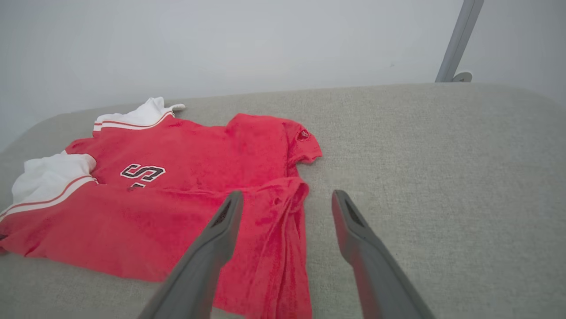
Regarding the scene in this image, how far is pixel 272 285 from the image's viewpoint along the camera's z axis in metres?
0.17

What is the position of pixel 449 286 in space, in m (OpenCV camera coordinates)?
(0.135, 0.104, 0.173)

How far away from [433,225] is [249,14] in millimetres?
486

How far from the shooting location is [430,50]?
467mm

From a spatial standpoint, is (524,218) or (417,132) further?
(417,132)

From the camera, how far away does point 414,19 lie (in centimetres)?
42.6

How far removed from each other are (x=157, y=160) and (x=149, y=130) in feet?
0.26

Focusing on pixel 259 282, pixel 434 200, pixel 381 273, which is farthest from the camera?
pixel 434 200

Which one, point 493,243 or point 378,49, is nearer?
point 493,243

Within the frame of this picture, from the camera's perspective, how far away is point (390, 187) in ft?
0.77

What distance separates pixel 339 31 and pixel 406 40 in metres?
0.14

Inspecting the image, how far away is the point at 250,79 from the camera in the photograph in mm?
560

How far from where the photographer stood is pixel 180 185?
0.26 metres

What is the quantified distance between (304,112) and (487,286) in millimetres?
275

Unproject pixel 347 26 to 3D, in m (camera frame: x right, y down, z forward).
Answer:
(0.134, -0.274, 0.449)

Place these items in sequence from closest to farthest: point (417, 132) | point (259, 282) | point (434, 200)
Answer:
point (259, 282) → point (434, 200) → point (417, 132)

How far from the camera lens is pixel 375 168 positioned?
0.25 meters

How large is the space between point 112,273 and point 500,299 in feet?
1.13

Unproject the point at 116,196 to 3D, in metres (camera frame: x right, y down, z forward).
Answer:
(-0.198, 0.044, 0.256)

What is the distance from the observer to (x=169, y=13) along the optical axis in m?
0.46

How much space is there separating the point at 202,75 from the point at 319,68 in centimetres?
29.9

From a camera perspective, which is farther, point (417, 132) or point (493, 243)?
point (417, 132)

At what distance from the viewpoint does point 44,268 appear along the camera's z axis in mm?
240
